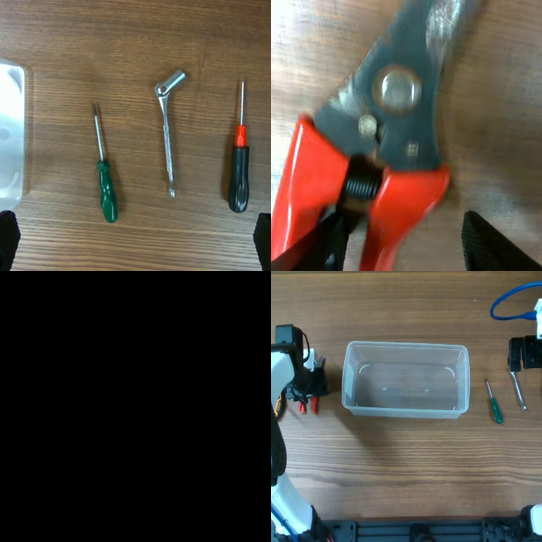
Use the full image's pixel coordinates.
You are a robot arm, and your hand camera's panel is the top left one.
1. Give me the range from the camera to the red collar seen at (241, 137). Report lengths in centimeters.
It's roughly 26.4 cm from the lens.
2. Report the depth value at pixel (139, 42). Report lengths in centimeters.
I'd estimate 26.3 cm.
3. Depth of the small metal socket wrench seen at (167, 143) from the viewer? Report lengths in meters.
The camera is 0.278 m from the small metal socket wrench seen at (167, 143).
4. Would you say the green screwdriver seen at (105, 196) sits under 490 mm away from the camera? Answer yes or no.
Yes.
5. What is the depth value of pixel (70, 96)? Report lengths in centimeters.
I'd say 27.4 cm.
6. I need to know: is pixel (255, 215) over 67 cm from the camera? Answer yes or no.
No.
